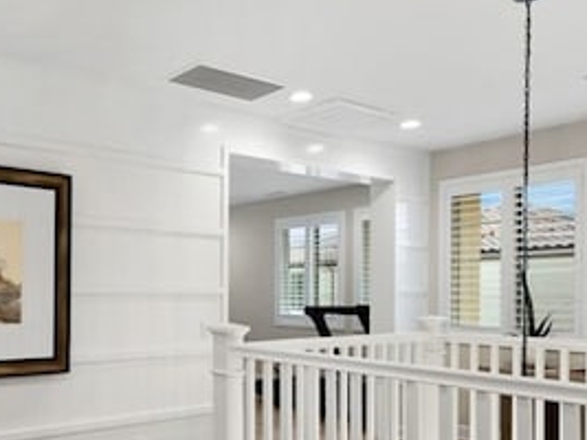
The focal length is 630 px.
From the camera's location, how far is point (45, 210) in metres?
3.25

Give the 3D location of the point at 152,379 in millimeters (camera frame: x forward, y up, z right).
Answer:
(3722, -990, -875)

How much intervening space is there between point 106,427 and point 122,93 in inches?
79.0

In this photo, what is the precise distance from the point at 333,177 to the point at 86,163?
2.33 m

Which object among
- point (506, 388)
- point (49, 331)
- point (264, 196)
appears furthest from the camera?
point (264, 196)

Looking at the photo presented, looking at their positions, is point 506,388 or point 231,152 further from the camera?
point 231,152

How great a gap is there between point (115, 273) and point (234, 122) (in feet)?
4.77

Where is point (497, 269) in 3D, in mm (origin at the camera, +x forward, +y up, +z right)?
(5721, -454, 1615)

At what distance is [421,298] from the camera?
600 centimetres

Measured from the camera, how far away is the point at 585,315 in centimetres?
526

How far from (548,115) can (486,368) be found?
1.91 meters

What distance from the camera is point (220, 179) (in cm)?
431

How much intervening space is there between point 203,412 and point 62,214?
1613mm

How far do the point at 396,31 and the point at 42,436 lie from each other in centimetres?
277

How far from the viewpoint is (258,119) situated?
15.3 ft

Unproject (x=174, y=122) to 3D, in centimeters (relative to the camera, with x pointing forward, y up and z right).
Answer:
(407, 62, -78)

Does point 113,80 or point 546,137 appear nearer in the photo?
point 113,80

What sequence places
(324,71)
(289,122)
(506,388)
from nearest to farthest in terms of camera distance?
(506,388) < (324,71) < (289,122)

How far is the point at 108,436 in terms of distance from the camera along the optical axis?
343cm

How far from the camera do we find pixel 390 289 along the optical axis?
18.8 feet

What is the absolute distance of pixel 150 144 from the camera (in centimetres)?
390

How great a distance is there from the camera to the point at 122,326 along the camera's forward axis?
3.59m

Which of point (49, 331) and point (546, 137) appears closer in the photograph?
point (49, 331)
